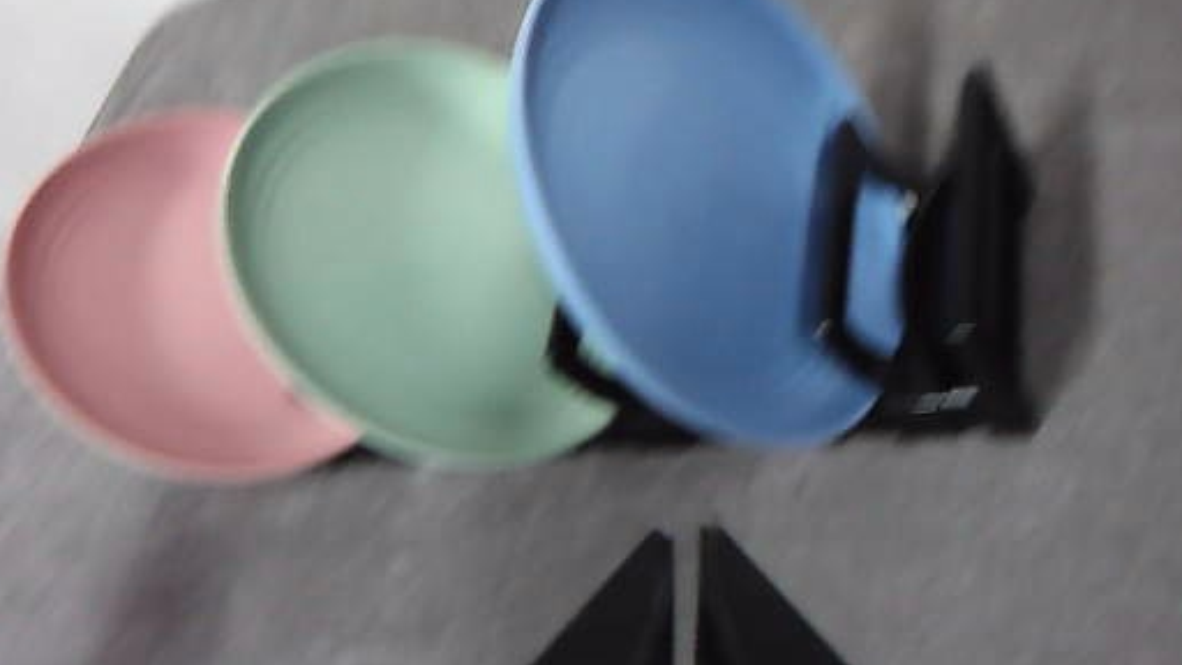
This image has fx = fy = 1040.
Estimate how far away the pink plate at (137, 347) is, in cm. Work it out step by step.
Real size ≈ 18.2 cm
Opposite edges: (97, 142), (214, 478)
Size in pixels = √((214 - 97)² + (478 - 142)²) = 356 px
Depth = focal length · real size / size in pixels = 1040 · 18.2 / 356 = 53.2 cm
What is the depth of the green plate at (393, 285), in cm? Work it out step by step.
Real size ≈ 18.4 cm
Opposite edges: (331, 53), (462, 465)
Size in pixels = √((462 - 331)² + (465 - 53)²) = 432 px
Depth = focal length · real size / size in pixels = 1040 · 18.4 / 432 = 44.3 cm
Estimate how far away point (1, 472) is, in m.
0.737
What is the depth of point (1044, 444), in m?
0.380
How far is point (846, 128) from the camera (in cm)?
40.6
